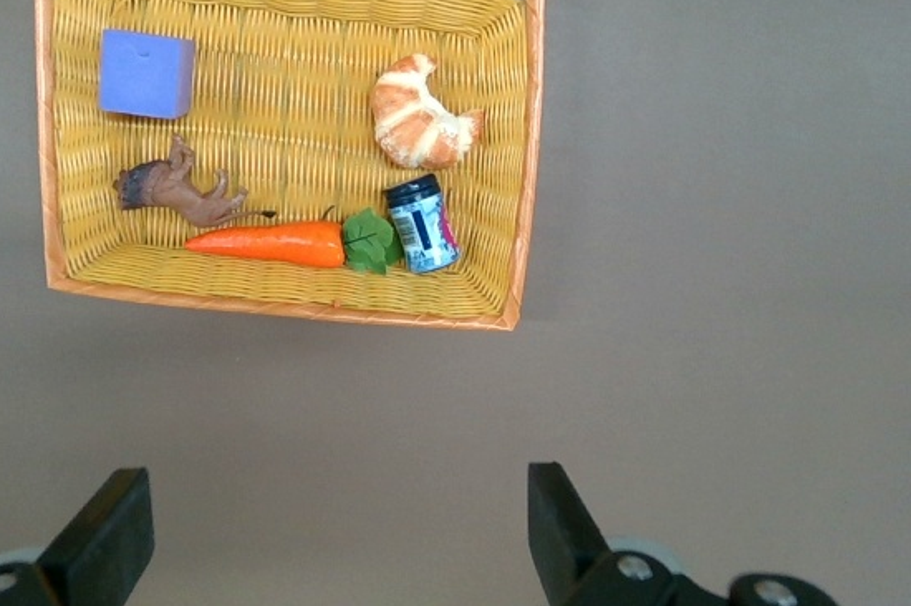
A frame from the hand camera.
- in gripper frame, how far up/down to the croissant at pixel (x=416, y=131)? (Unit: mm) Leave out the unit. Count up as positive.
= 107
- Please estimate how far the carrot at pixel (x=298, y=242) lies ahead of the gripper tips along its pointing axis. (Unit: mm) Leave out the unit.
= 393
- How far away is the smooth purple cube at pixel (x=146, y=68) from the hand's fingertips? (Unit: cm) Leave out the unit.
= 42.1
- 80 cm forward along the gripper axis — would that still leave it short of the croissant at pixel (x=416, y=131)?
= no
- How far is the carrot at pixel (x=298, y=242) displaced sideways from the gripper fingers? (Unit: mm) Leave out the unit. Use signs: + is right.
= -59
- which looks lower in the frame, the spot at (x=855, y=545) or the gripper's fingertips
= the spot at (x=855, y=545)
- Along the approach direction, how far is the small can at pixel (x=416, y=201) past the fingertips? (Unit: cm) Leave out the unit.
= 38.3
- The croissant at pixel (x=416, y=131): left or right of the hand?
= right
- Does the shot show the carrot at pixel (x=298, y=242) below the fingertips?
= no
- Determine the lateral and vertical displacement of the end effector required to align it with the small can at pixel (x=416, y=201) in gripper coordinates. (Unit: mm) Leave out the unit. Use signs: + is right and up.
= [41, 49]
